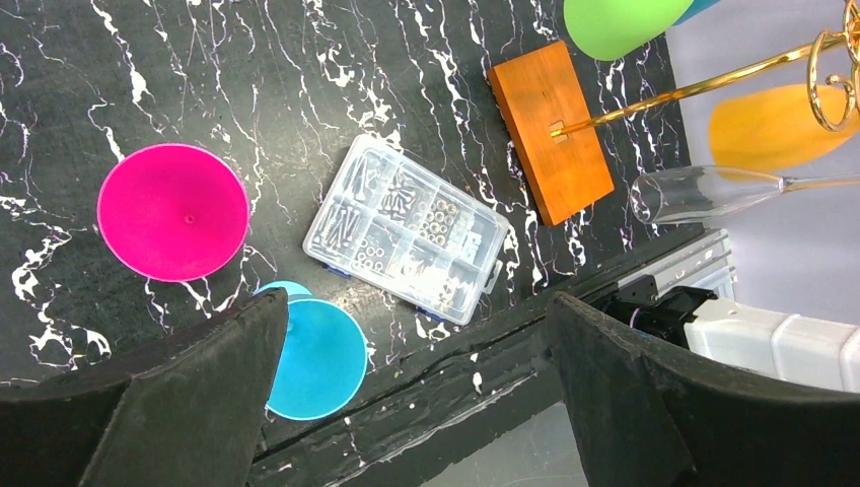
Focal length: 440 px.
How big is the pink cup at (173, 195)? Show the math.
Real span: about 8.4 cm
Edge pixels: (173, 144), (173, 281)
Span in the image = 281 - 144 = 137 px
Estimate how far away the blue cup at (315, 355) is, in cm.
31.0
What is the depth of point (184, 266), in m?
0.29
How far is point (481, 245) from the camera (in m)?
0.50
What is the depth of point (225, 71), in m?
0.42
